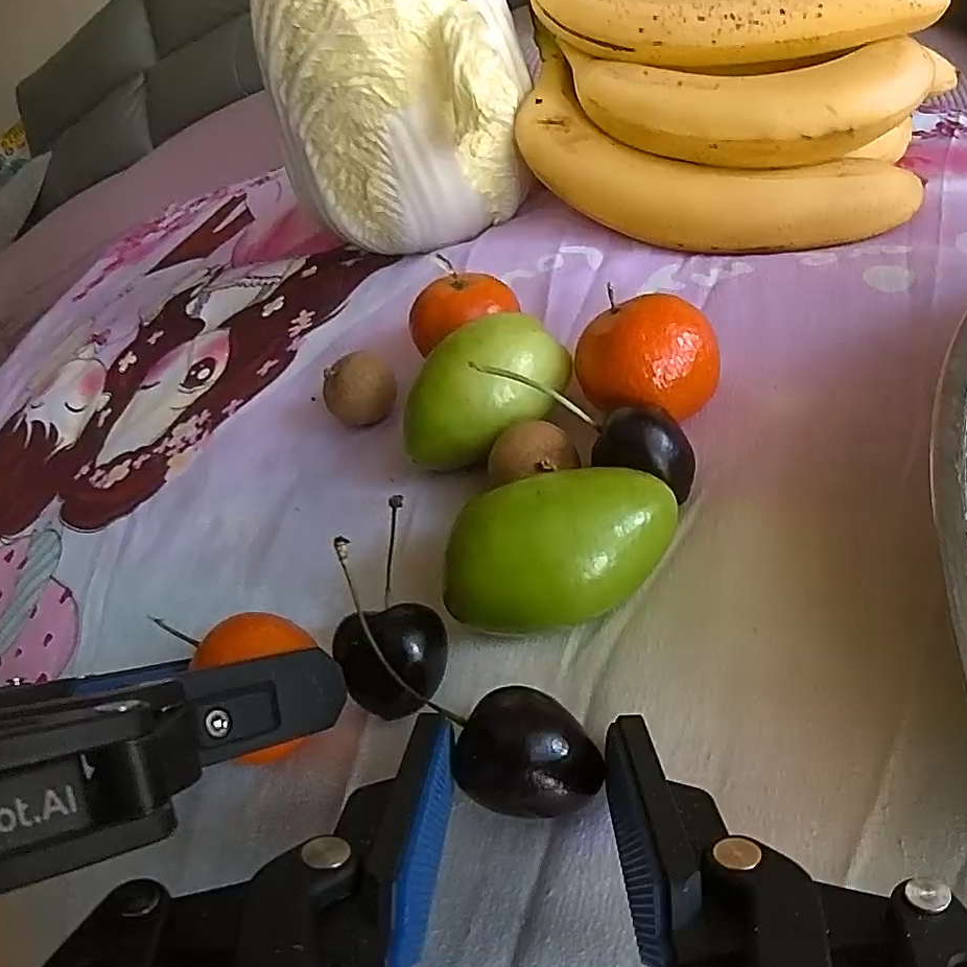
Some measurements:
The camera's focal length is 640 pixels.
width across the dark cherry at pixel (524, 757):
0.03 m
viewer distance to the dark cherry at pixel (524, 757):
0.11 m
